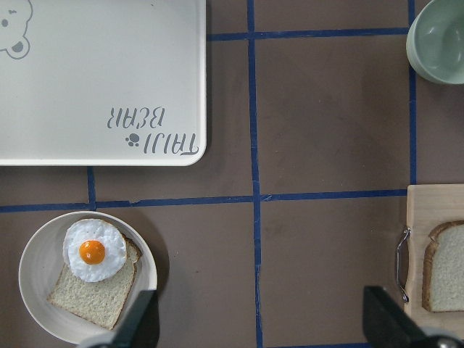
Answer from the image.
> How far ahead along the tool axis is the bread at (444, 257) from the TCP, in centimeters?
31.8 cm.
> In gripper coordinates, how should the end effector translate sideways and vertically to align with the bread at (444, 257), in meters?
Right 0.293 m, down 0.093 m.
